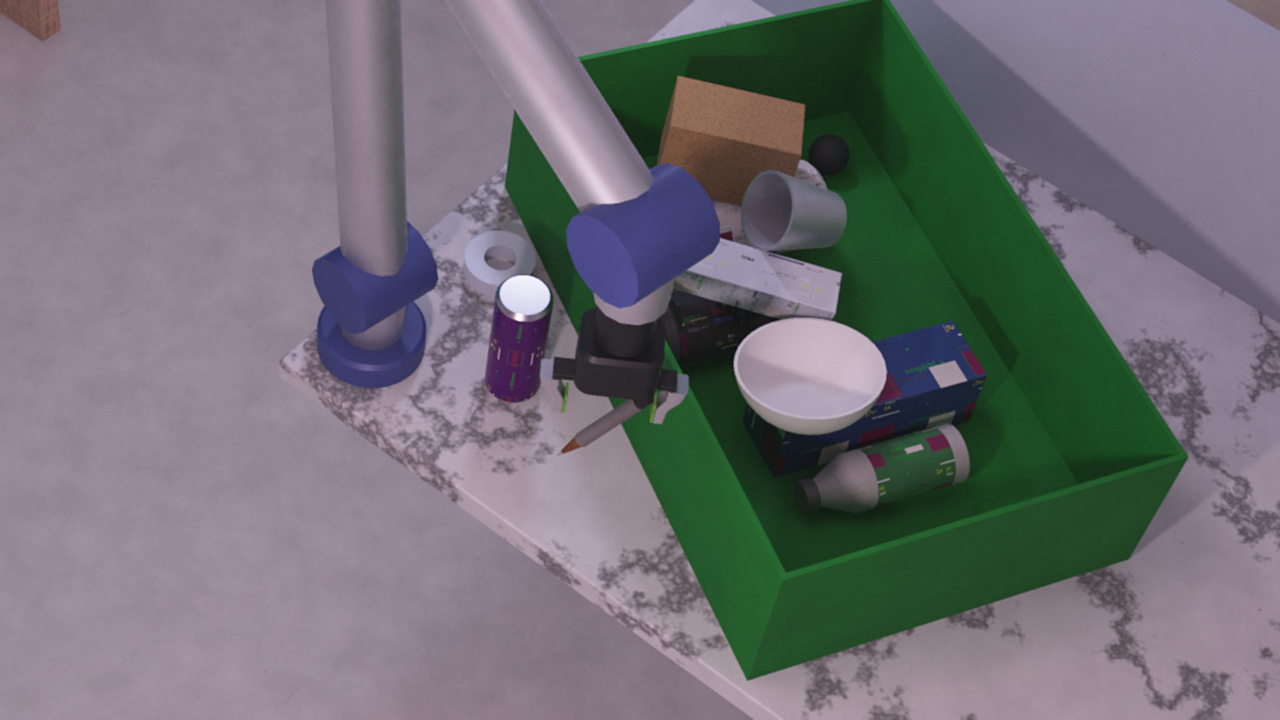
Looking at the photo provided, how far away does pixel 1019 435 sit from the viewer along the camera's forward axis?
2132 mm

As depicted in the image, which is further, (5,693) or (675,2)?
(675,2)

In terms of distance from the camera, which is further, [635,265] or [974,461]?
[974,461]

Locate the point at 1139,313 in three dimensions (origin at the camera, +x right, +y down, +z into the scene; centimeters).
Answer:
(51.1, -4.8, 225.2)

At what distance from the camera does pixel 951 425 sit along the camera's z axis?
206.2 centimetres

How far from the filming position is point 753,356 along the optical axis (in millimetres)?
2021

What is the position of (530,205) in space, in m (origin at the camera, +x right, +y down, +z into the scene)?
(-0.108, -0.153, 2.177)

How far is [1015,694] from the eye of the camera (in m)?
1.960

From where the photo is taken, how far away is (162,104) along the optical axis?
3.136 metres

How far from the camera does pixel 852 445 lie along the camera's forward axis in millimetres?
2074

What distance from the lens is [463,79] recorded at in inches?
127.74

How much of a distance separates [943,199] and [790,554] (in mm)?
431

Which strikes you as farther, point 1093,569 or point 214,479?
point 214,479

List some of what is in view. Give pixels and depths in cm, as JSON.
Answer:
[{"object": "marker", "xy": [606, 424], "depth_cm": 181.7}, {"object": "box", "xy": [763, 283], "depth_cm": 202.8}]

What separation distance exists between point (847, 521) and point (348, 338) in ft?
1.623

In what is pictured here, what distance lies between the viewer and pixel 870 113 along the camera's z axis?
2.321 metres

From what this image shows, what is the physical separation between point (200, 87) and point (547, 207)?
3.923 ft

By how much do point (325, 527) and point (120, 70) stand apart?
2.725ft
